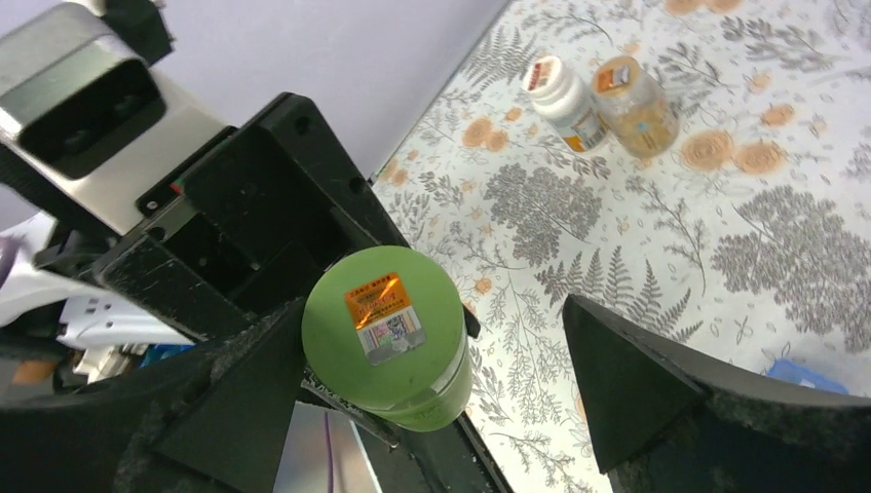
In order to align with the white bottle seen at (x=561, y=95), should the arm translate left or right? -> Right!
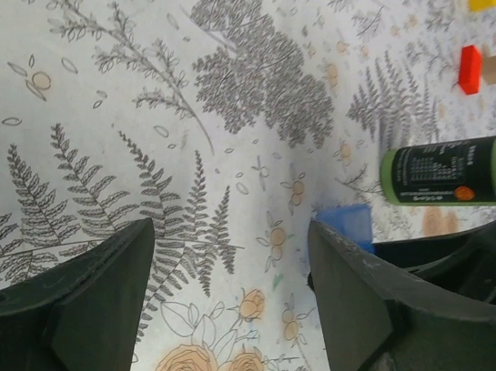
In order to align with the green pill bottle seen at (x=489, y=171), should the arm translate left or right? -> Right!
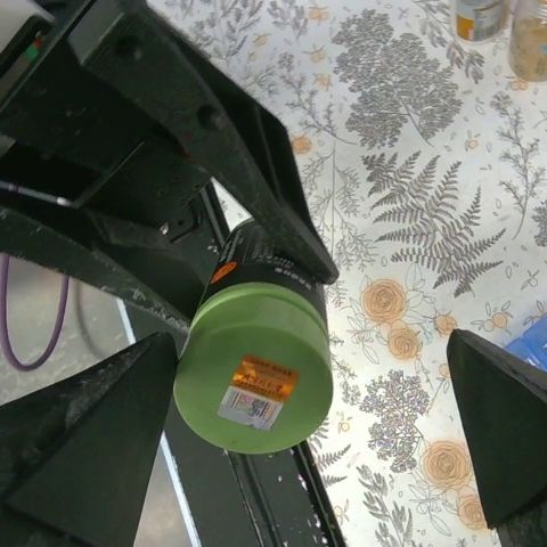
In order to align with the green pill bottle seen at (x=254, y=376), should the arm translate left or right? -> Left!
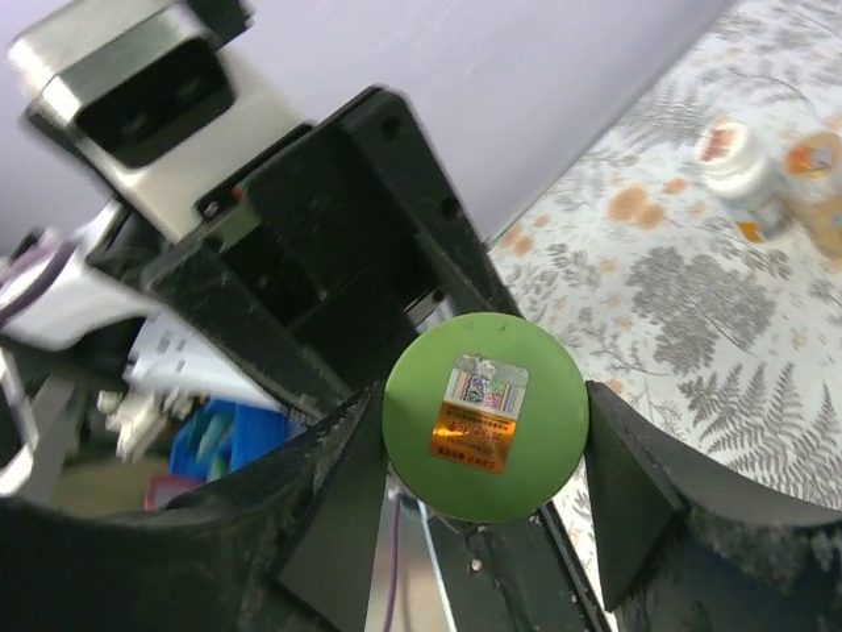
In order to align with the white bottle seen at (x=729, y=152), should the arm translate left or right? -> Right!
